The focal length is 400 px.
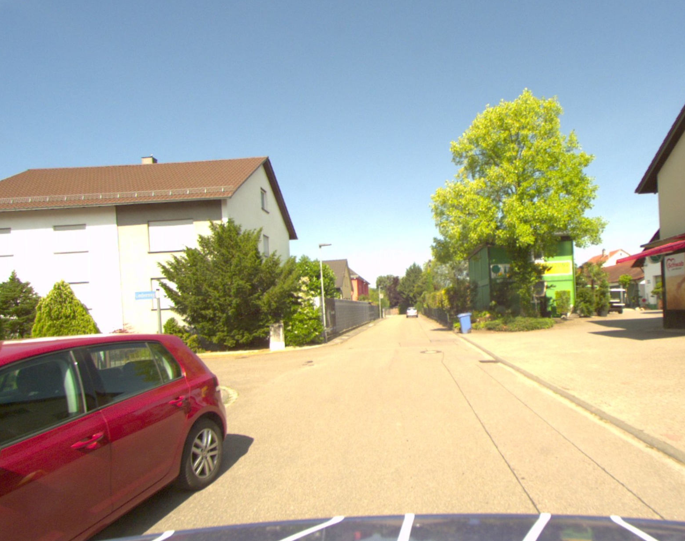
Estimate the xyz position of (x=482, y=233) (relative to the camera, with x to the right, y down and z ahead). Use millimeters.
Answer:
(6728, -1746, 18464)

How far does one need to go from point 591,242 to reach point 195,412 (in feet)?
71.7

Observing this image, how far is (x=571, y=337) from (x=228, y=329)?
15227 millimetres

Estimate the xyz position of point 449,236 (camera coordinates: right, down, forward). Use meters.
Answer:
(6.06, -1.84, 21.92)

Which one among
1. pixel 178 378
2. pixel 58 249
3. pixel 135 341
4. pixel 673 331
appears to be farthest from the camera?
pixel 58 249

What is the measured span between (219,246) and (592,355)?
14.7 meters

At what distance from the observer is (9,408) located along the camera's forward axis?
8.69 ft

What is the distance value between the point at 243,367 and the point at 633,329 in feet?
62.5

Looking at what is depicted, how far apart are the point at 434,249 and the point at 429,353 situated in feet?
29.3

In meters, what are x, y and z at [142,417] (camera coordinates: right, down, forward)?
(-1.50, 1.15, 3.29)

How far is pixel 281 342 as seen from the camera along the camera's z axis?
1828cm

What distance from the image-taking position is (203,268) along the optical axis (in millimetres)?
17681

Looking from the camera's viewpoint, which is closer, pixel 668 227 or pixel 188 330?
pixel 668 227

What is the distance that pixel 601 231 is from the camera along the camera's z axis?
19.3 metres

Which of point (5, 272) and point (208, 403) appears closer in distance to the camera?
point (208, 403)

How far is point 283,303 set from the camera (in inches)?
721

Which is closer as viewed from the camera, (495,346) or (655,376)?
(655,376)

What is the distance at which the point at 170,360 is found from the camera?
4094 mm

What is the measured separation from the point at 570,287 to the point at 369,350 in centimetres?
1767

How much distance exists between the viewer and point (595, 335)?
16.4 meters

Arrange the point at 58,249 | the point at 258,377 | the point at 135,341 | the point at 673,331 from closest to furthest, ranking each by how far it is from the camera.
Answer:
1. the point at 258,377
2. the point at 673,331
3. the point at 135,341
4. the point at 58,249

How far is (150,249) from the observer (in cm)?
2128

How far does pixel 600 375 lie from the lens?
8.22 metres
